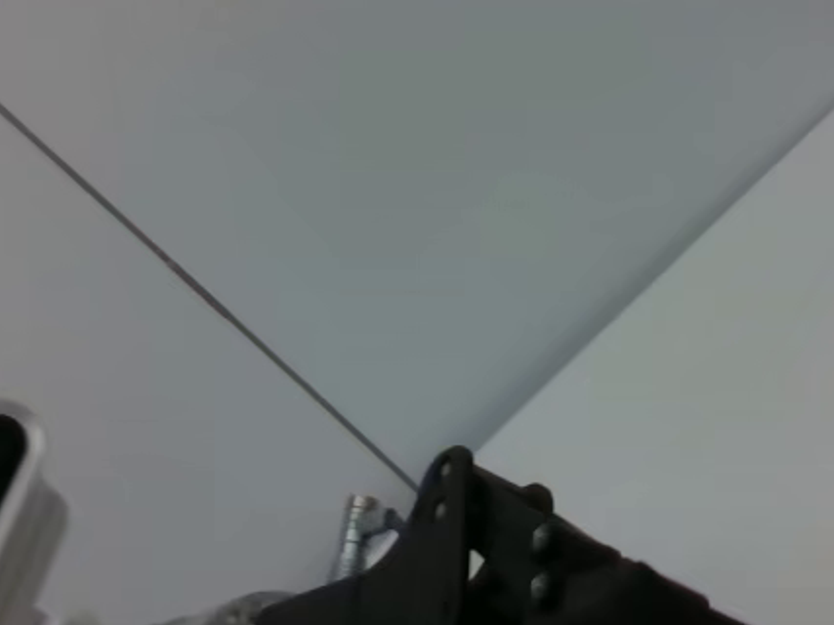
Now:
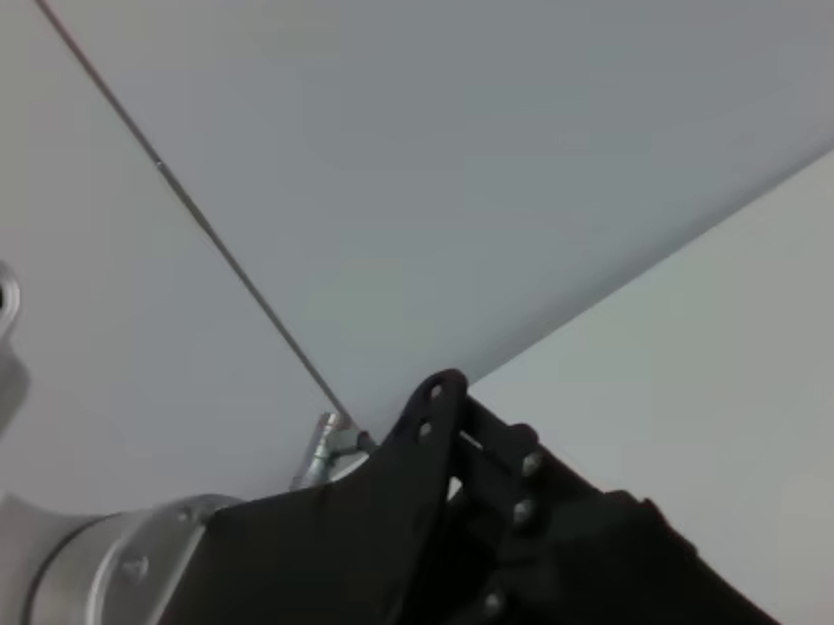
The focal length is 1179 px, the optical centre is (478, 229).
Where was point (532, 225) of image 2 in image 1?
[540, 252]
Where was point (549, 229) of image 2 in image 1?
[558, 252]
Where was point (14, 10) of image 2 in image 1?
[3, 145]
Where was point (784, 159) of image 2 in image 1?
[774, 139]
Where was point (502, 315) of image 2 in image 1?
[529, 344]
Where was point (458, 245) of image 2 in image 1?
[471, 285]
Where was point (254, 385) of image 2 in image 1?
[301, 459]
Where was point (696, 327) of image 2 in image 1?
[716, 322]
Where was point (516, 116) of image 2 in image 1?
[503, 149]
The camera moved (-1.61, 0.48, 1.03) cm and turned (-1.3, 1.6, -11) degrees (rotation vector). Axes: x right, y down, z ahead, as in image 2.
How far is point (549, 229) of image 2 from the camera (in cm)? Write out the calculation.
In image 1: (558, 252)
Lens distortion: small
With the camera's turn undone = (558, 252) rotated by (1.3, -1.6, 11) degrees = (522, 237)
Disparity in x = 522 − 549 = -27 px
Pixels from centre = 522 − 478 = 44 px
Depth = (focal length × move right − pixels from centre × move ahead) ÷ disparity = (1179 × (-1.61) − 44 × 1.03) ÷ (-27) = (-1898.19 − 45.32) ÷ (-27) = -1943.51 ÷ (-27) = 72.0 cm
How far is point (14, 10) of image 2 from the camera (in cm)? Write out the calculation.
In image 1: (3, 145)
Lens distortion: small
With the camera's turn undone = (3, 145) rotated by (1.3, -1.6, 11) degrees = (-9, 23)
Disparity in x = -9 − 14 = -23 px
Pixels from centre = -9 − 478 = -487 px
Depth = (focal length × move right − pixels from centre × move ahead) ÷ disparity = (1179 × (-1.61) − (-487) × 1.03) ÷ (-23) = (-1898.19 − (-501.61)) ÷ (-23) = -1396.58 ÷ (-23) = 60.7 cm
